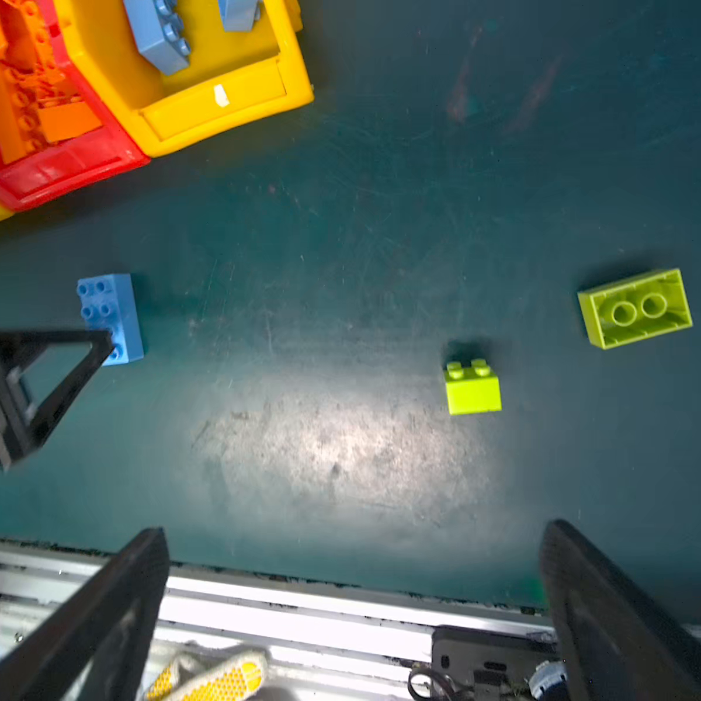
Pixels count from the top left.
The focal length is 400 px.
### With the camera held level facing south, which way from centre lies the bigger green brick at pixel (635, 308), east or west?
west

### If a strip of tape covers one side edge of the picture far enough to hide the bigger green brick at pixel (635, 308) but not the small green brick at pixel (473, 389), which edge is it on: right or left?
right

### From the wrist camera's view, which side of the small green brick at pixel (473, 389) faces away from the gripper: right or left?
right

